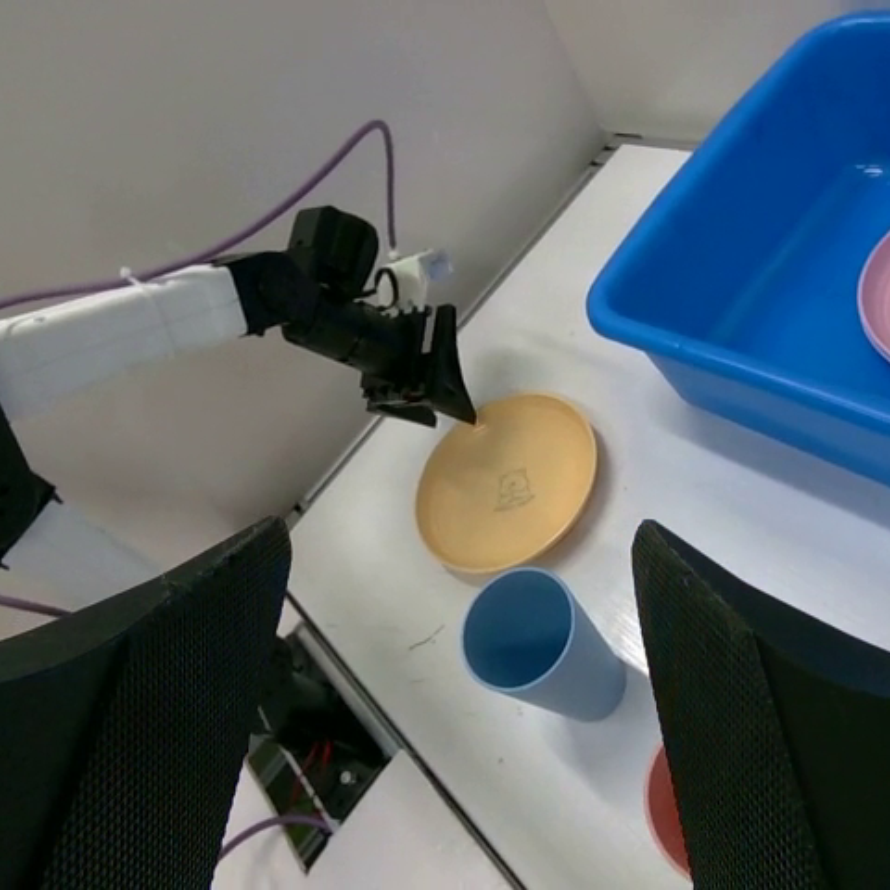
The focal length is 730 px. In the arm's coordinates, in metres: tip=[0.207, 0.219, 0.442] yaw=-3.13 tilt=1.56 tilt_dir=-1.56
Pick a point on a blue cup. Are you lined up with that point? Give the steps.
Blue cup: pixel (534, 648)
Where the gripper would land if it went straight down: (831, 860)
Gap right in the picture ≈ -0.163 m
Gap up in the picture ≈ 0.148 m
Picture right, in the arm's axes = (cos(yaw), sin(yaw)) = (cos(-3.13), sin(-3.13)) = (-1.000, -0.012)
Picture up, in the arm's axes = (-sin(yaw), cos(yaw)) = (0.012, -1.000)
Move = gap right × picture right + gap up × picture up = -0.163 × (-1.000, -0.012) + 0.148 × (0.012, -1.000) = (0.165, -0.146) m
Goal = tip + move = (0.207, 0.219) + (0.165, -0.146) = (0.372, 0.073) m
Length of the move = √(0.165² + (-0.146)²) = 0.220 m
Lined up (within 0.02 m)? 0.220 ≥ 0.02, so no
